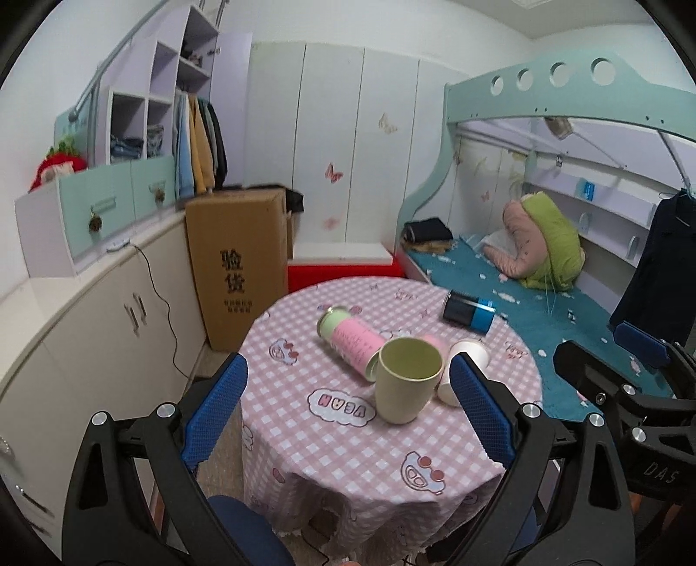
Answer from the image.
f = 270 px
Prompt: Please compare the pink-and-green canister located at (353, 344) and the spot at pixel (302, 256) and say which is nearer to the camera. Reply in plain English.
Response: Comparing the pink-and-green canister located at (353, 344) with the spot at pixel (302, 256), the nearer to the camera is the pink-and-green canister located at (353, 344).

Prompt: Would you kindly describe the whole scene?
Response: This is a small bedroom with a round table in the middle, draped in a pink and white checked cloth and holding several cylindrical containers. White cabinets, a large cardboard box and hanging clothes are on the left, while a bed with teal bedding and a pale green frame is on the right. Black gripper arms with blue pads reach in from the bottom of the view.

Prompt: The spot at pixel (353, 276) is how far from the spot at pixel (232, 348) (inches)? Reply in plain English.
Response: The spot at pixel (353, 276) lies at a distance from the spot at pixel (232, 348) of about 33.3 inches.

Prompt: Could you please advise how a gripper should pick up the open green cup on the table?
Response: Please grip it gently around its sides and keep it upright, taking care not to knock the items lying close to it.

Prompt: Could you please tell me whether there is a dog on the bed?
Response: No, there isn't.

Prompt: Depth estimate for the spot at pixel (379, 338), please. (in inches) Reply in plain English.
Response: Looking through the camera, the spot at pixel (379, 338) is about 15.4 inches away.

